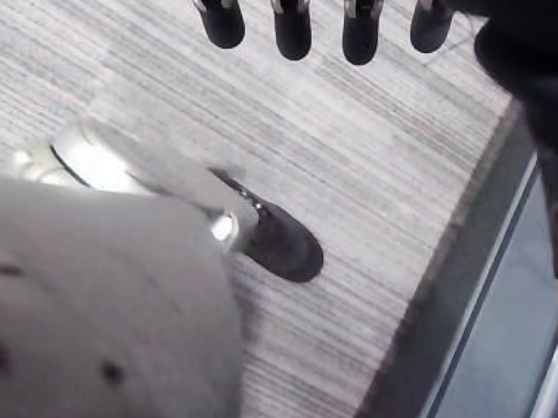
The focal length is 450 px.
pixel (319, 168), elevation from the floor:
0 millimetres.
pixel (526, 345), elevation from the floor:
146 millimetres.
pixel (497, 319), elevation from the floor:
144 millimetres.
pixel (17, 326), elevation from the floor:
451 millimetres.
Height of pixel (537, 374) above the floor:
148 millimetres.
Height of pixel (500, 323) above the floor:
144 millimetres.
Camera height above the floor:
543 millimetres.
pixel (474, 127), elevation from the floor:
0 millimetres.
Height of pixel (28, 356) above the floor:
452 millimetres.
